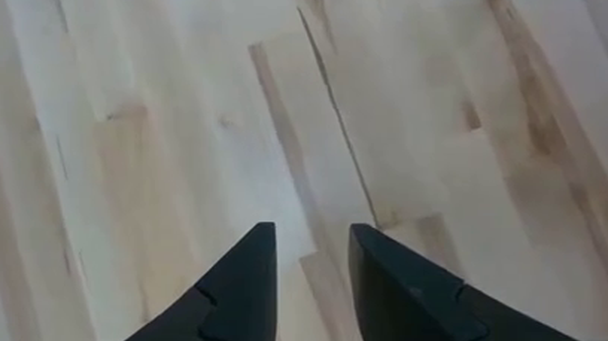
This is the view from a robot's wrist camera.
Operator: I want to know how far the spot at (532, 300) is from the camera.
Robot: 31.9 cm
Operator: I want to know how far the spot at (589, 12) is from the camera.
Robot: 32.6 cm
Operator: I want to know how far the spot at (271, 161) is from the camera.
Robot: 34.6 cm
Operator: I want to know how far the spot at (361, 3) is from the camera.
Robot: 34.5 cm
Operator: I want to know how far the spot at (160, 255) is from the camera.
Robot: 35.2 cm
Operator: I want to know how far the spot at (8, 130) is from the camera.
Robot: 37.4 cm
